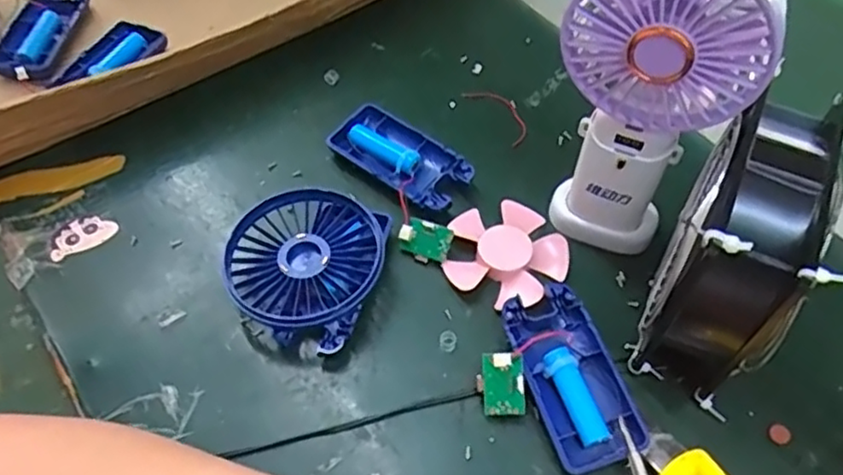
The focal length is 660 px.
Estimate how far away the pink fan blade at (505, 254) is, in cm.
38.7
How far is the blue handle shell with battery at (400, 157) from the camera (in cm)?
42.8
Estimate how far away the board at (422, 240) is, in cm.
38.8
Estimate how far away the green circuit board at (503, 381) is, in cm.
33.4
